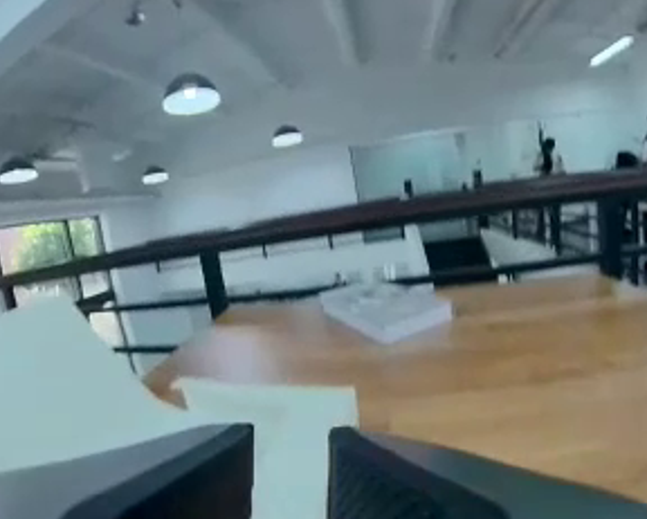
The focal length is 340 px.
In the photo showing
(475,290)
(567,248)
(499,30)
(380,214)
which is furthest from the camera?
(499,30)

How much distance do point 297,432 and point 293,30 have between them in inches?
212.37

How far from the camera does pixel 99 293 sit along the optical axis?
20.012 feet

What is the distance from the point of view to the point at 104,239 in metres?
6.010

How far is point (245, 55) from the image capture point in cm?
454.8

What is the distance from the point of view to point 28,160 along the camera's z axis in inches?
130.81

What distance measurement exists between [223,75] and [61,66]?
8.305ft

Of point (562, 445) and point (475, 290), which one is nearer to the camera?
point (562, 445)

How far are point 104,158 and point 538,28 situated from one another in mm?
7541

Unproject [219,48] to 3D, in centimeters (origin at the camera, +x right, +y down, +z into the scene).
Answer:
(-145.6, -306.7, 423.8)

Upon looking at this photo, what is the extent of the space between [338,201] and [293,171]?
1044 mm

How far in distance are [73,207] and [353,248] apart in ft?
17.156

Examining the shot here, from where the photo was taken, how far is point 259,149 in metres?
6.361

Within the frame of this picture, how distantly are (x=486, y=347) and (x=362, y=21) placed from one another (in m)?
5.460

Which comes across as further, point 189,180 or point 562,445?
point 189,180

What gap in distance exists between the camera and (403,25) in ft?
15.523

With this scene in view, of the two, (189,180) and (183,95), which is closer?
(183,95)

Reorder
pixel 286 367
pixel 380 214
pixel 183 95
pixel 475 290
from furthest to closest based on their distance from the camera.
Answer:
pixel 183 95, pixel 380 214, pixel 475 290, pixel 286 367

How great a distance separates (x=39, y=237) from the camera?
196.21 inches

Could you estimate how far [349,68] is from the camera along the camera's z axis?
5811mm

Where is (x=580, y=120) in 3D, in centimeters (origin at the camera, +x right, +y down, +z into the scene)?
(512.6, -270.8, 560.9)

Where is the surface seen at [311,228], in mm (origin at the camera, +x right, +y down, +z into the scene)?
(-37, -97, 1024)

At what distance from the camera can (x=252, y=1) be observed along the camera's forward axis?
3488 millimetres
